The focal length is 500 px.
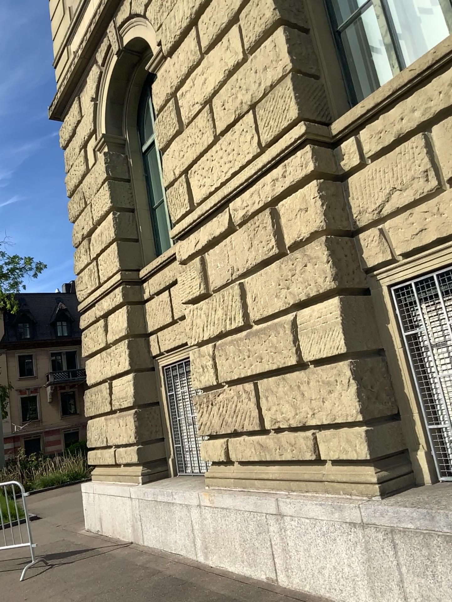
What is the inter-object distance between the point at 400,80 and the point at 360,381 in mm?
2319

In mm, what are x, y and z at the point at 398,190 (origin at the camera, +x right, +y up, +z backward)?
(1326, 799, -3850)

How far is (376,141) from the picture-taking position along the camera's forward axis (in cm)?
402

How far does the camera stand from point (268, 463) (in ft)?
14.9

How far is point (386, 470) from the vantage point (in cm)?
365

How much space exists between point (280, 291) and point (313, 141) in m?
1.34

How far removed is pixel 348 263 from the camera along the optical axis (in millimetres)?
4039

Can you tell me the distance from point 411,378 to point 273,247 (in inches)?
64.5

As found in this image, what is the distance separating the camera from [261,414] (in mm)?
4633

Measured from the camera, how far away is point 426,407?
3842 millimetres

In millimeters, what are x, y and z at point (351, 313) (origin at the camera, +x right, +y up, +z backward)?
(996, -144, -3973)

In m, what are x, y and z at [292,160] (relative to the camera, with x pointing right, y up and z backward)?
(0.61, 1.22, -4.54)

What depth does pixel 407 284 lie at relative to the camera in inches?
153

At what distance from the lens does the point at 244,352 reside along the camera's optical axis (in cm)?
483

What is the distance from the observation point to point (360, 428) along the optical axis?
379cm

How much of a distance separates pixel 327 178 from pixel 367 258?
773 mm

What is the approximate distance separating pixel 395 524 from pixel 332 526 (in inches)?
22.4
